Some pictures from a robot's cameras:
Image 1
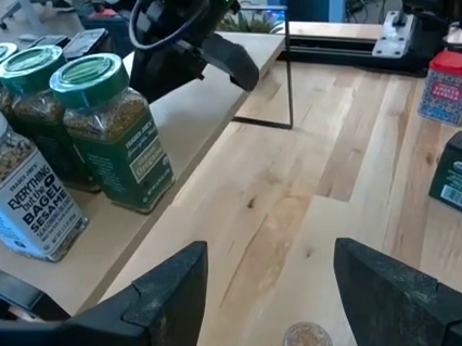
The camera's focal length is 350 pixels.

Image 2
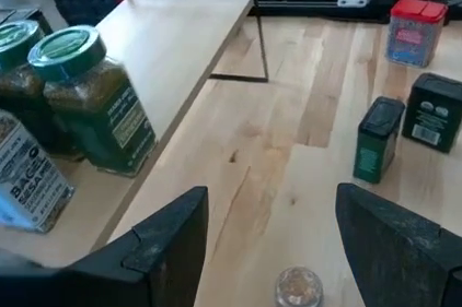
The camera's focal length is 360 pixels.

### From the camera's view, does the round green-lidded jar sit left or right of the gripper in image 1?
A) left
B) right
A

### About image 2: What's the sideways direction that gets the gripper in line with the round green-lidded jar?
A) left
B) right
A

